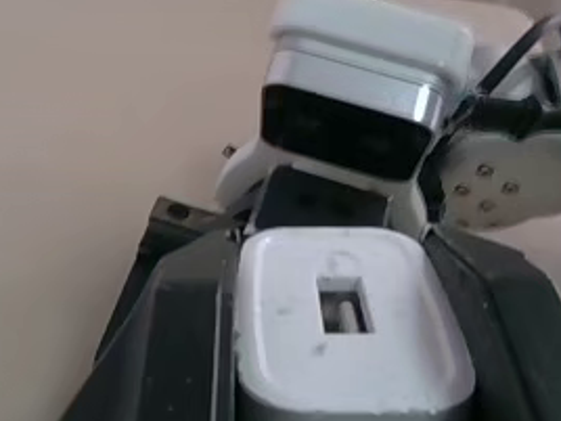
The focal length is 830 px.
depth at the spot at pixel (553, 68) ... 29.4 centimetres.
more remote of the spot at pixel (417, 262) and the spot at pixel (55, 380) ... The spot at pixel (55, 380).
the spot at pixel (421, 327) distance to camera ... 7.9 centimetres.
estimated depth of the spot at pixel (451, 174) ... 28.5 centimetres.
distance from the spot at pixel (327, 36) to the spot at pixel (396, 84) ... 1.9 centimetres.
